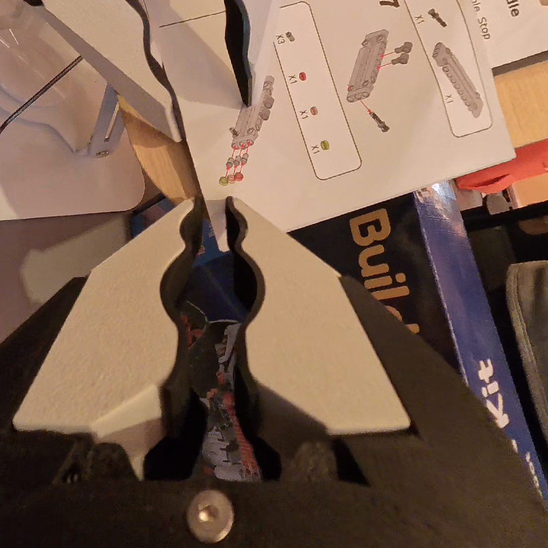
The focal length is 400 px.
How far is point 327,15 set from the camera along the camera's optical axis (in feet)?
0.507

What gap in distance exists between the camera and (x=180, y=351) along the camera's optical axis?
7.6 cm

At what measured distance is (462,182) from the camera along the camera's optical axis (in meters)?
1.476

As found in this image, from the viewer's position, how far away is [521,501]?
64 mm

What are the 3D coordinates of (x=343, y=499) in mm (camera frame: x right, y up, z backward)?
(8, -28, -56)

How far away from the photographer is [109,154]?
0.288 metres

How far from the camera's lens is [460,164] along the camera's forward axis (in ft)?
0.549

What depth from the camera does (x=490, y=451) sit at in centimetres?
6.9

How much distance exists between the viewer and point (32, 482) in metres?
0.054

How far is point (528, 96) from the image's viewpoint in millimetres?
178
